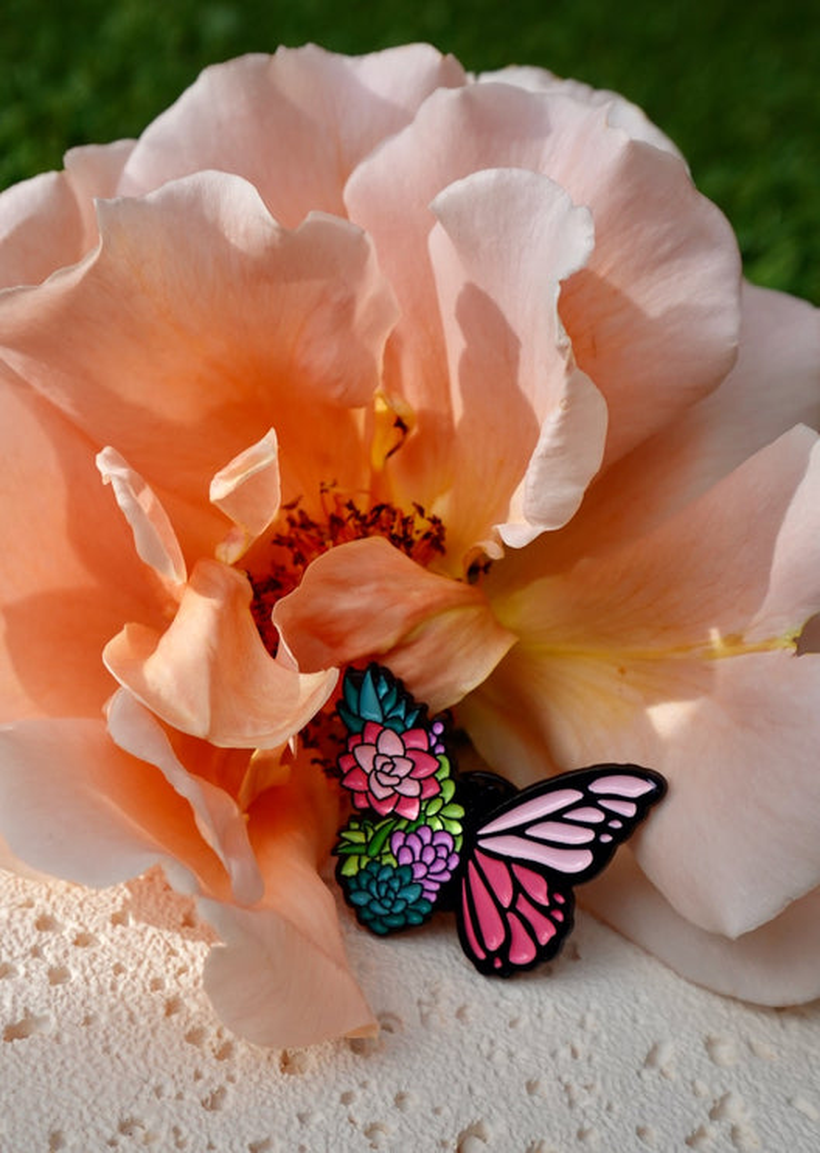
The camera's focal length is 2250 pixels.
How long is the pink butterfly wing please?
~2.6 cm
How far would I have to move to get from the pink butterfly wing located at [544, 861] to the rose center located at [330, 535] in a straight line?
~4.2 cm
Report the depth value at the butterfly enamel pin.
~23.7 cm
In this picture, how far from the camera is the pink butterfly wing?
~23.3 cm
